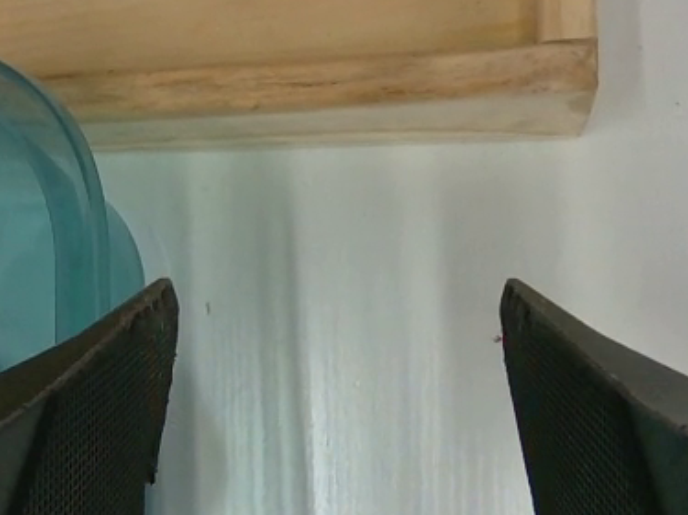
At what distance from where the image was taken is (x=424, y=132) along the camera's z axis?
0.818 ft

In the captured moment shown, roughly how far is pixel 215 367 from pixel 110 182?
0.291ft

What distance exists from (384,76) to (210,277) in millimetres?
110

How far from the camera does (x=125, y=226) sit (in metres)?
0.290

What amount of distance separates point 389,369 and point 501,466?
0.162 ft

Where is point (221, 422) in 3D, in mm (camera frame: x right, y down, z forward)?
(-46, 61, 273)

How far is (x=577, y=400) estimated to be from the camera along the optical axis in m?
0.101

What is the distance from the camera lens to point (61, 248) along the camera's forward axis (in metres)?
0.203

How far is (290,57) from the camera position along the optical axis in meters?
0.276

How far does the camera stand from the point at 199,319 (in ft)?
0.916

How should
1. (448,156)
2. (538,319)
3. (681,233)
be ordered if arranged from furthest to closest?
(448,156) → (681,233) → (538,319)

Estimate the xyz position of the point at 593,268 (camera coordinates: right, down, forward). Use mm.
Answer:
(86, 4, 247)

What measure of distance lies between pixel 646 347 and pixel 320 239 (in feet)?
0.392

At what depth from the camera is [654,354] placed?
0.788ft

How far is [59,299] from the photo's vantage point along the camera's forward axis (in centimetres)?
20.1

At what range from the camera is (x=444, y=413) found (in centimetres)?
25.4

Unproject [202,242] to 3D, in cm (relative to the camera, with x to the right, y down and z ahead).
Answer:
(-5.5, -0.6, 28.2)

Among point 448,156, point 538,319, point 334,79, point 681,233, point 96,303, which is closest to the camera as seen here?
point 538,319

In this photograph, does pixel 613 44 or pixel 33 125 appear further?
pixel 613 44

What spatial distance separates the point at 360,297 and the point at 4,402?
183 mm

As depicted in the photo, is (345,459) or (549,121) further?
(345,459)

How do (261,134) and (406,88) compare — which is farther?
(261,134)
